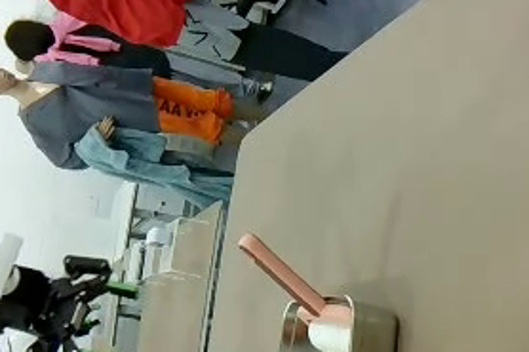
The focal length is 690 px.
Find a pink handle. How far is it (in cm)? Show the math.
Pixel: (288, 278)
Edges: (242, 237), (320, 309)
Size in pixels = sqrt((320 - 242)**2 + (309 - 237)**2) = 106 px
True size ~ 10.6 cm
Distance = focal length * true size / size in pixels = 690 * 10.6 / 106 = 69.0 cm
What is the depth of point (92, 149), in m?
3.248
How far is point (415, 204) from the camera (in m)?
0.685
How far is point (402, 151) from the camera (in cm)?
73.6
